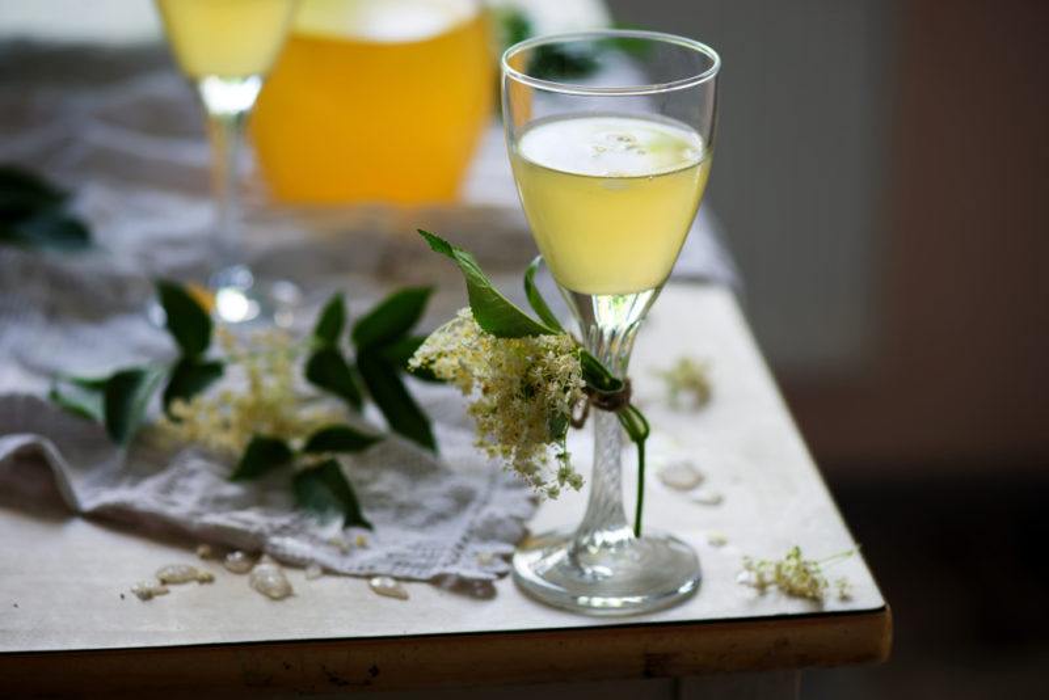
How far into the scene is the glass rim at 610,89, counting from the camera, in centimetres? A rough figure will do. 64
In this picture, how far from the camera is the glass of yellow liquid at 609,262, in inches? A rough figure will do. 26
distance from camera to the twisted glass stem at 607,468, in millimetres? 704
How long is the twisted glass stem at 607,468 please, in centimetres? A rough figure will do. 9
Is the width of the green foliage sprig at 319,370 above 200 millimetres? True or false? False
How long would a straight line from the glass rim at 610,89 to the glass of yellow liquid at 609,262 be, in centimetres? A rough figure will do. 5
